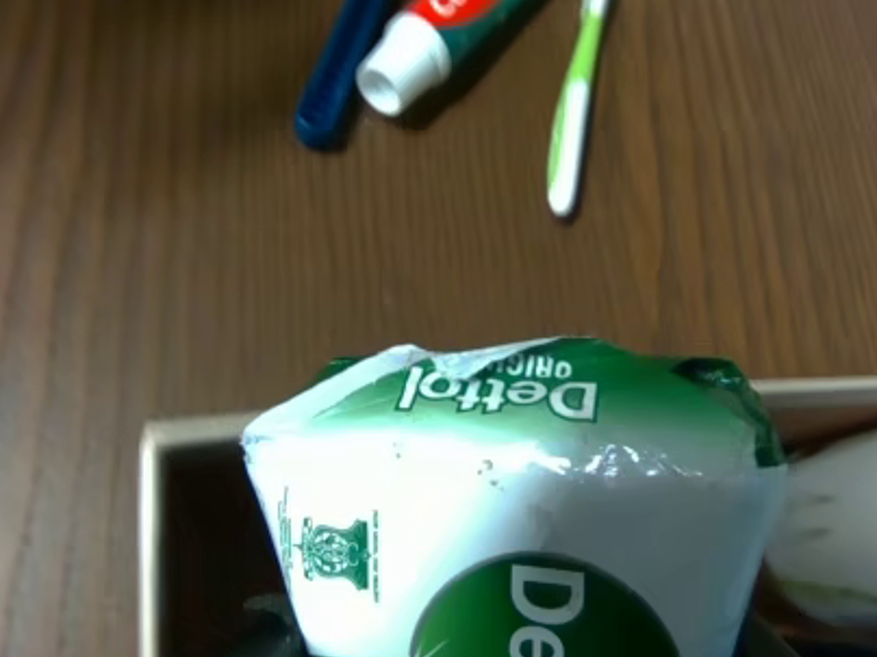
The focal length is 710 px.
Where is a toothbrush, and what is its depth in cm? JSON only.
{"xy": [576, 98], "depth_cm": 23.0}
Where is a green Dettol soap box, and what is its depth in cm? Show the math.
Location: (517, 491)
Opposite edges: (279, 556), (761, 552)
Apparent span = √((761 - 279)² + (556 - 552)²) = 482 px
Actual span ≈ 4.8 cm
Depth = focal length · actual span / apparent span = 710 · 4.8 / 482 = 7.1 cm
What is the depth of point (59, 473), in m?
0.161
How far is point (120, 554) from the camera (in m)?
0.160
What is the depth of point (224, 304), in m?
0.184
